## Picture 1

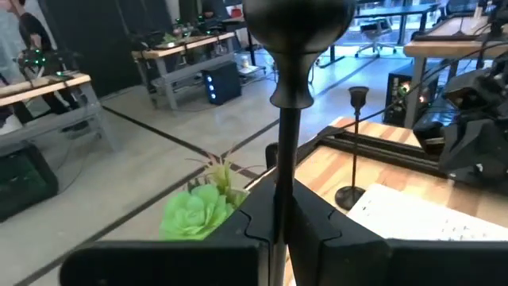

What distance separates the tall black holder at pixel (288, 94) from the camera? approx. 7.8 centimetres
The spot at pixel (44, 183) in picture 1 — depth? approx. 214.7 centimetres
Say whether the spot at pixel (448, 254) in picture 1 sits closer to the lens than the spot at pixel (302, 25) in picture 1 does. yes
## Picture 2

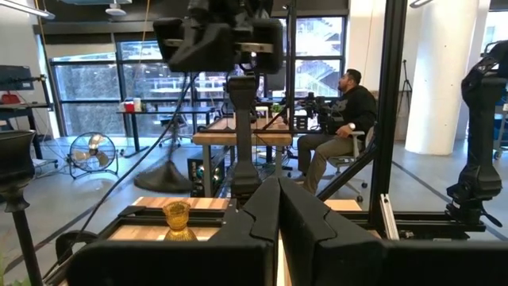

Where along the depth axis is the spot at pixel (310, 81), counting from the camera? approx. 459.3 centimetres
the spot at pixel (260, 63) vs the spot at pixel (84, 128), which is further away the spot at pixel (84, 128)
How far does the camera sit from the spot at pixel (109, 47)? approx. 447.8 centimetres
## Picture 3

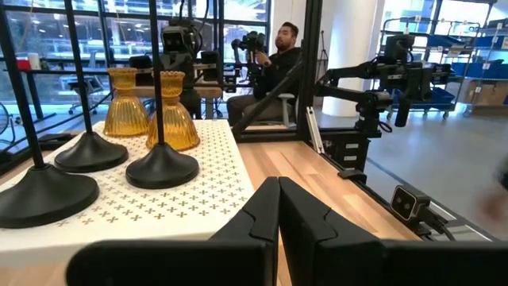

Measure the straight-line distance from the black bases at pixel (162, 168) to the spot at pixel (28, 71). approx. 487.8 centimetres
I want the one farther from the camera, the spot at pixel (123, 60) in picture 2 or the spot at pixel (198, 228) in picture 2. the spot at pixel (123, 60) in picture 2
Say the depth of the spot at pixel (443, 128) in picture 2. approx. 372.5 centimetres
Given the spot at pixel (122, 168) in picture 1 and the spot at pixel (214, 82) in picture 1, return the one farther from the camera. the spot at pixel (214, 82) in picture 1
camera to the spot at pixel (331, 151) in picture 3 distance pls approx. 99.4 centimetres
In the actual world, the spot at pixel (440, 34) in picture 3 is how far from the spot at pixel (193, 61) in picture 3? approx. 543.7 centimetres
